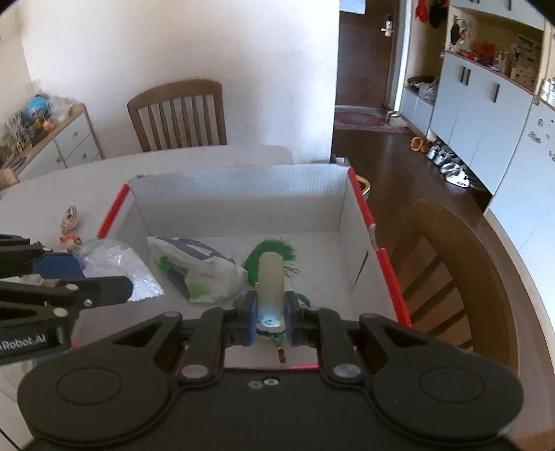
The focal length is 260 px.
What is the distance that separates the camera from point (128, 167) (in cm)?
50.5

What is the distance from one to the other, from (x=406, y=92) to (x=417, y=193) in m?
1.353

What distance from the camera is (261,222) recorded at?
34.0 cm

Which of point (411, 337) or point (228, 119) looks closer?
point (411, 337)

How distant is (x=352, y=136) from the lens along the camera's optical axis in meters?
2.102

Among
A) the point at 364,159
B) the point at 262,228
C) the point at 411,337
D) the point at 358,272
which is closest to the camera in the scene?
the point at 411,337

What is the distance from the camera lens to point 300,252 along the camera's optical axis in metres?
0.331

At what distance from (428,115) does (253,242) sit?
2.384 meters

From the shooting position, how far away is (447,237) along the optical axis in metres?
0.335

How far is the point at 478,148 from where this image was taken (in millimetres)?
1324

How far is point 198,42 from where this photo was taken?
83.7 centimetres

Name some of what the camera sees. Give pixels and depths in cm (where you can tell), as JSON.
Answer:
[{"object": "green tassel", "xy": [268, 246]}, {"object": "pale cylinder", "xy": [271, 281], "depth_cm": 13.8}]

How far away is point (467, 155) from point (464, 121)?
0.872ft

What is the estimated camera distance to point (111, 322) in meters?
0.237

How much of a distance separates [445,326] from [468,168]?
1.854 m

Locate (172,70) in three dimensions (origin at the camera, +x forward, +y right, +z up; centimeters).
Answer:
(91.8, -44.6, 74.6)

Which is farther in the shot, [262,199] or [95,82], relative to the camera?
[95,82]

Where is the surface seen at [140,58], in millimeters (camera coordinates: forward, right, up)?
(841, -594, 804)
